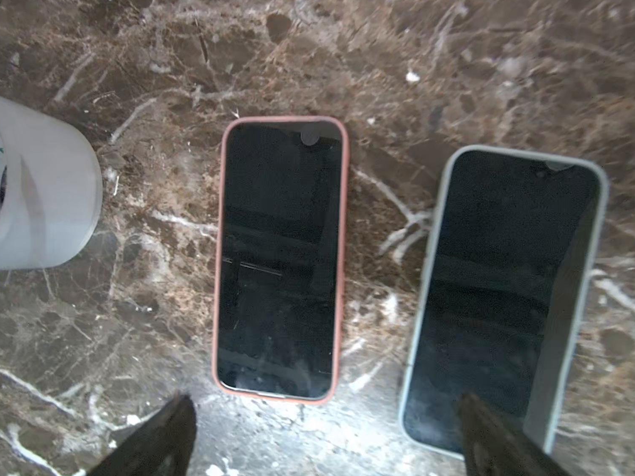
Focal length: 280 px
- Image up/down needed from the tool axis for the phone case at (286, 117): up
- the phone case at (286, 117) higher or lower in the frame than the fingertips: higher
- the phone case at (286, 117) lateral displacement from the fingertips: 2.4 cm left
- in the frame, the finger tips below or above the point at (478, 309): below
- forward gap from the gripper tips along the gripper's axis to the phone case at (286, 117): 11.4 cm
